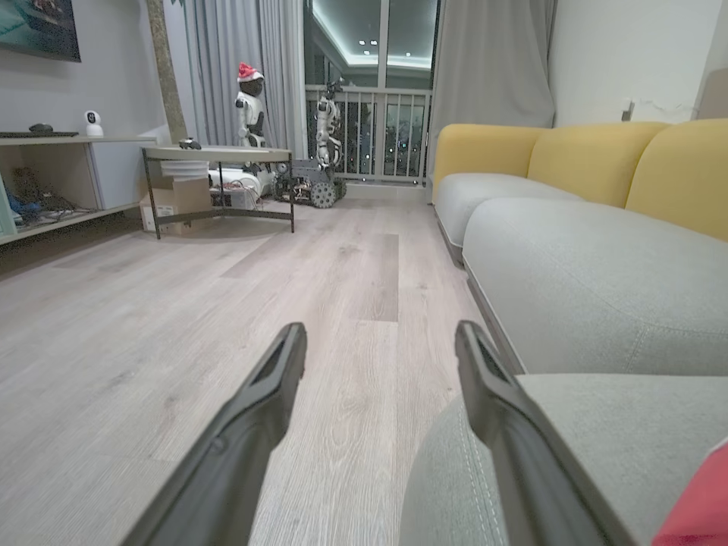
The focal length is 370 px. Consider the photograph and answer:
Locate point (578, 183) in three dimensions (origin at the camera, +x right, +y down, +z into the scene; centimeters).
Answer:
(105.1, -43.8, 180.8)

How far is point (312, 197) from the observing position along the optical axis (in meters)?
3.12

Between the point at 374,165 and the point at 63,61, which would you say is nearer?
the point at 63,61

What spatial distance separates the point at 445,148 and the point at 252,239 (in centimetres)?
149.8

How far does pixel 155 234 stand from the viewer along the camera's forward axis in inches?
85.48

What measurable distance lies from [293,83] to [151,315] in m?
2.85

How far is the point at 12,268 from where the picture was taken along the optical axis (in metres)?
1.61

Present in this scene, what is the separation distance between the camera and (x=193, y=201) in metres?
2.22

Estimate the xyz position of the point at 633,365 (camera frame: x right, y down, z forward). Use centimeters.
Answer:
(36.8, 12.6, 50.1)

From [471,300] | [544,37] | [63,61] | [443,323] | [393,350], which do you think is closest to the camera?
[393,350]

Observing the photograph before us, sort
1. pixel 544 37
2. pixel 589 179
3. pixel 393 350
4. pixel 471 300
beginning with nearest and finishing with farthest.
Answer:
1. pixel 393 350
2. pixel 471 300
3. pixel 589 179
4. pixel 544 37

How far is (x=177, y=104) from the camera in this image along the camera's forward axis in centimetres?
255.4

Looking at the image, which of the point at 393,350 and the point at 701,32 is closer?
the point at 393,350

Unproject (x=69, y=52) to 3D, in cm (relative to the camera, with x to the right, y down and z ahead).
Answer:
(-150.5, -112.7, 192.6)

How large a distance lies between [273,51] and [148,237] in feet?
7.07

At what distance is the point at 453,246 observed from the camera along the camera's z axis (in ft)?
5.66

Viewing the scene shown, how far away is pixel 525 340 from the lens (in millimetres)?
782

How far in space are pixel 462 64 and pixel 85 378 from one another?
3443mm

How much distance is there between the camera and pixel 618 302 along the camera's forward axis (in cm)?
55.6

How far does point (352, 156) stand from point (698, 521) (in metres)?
3.96

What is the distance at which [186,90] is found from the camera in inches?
119.88

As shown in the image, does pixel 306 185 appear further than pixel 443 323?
Yes

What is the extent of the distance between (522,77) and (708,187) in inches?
99.12
